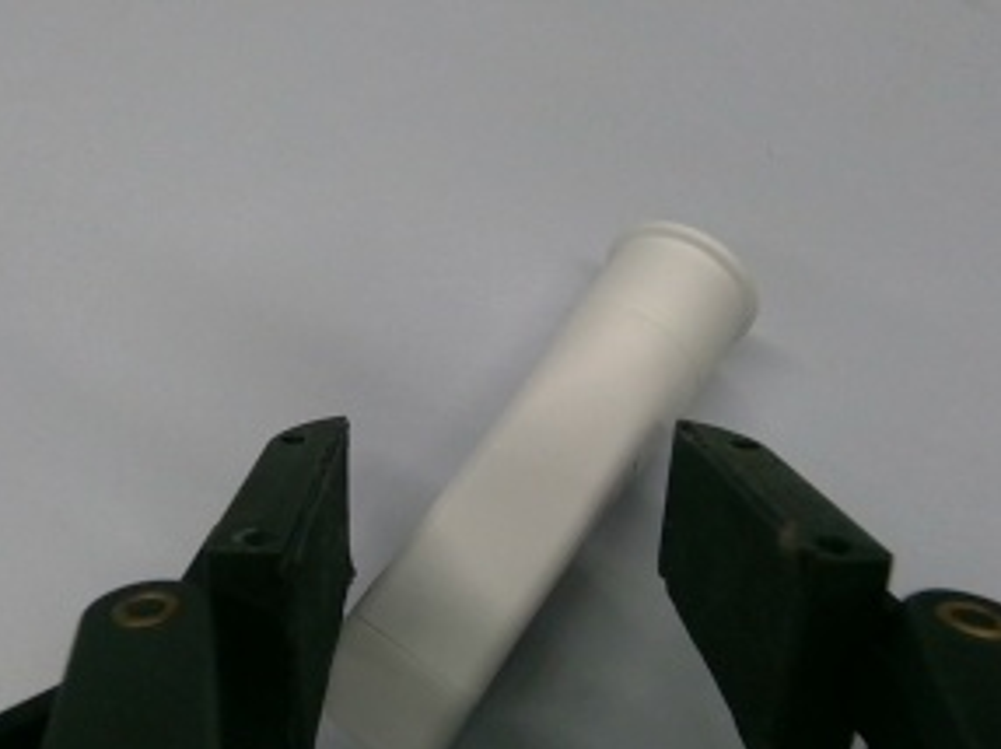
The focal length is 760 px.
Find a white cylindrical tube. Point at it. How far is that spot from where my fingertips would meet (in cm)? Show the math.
Where the fingertips would meet: at (492, 478), depth ≈ 11.2 cm
White cylindrical tube: at (568, 474), depth ≈ 10.4 cm
Ahead = object depth - fingertip depth = 10.4 - 11.2 = -0.8 cm
Right of the fingertips ≈ 1.0 cm
Down from the fingertips ≈ -0.1 cm
Straight-line distance = √(ahead² + right² + down²) = √((-0.8)² + 1.0² + (-0.1)²) = 1.3 cm
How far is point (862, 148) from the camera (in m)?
0.163
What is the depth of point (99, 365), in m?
0.139
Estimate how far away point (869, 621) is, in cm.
6.8
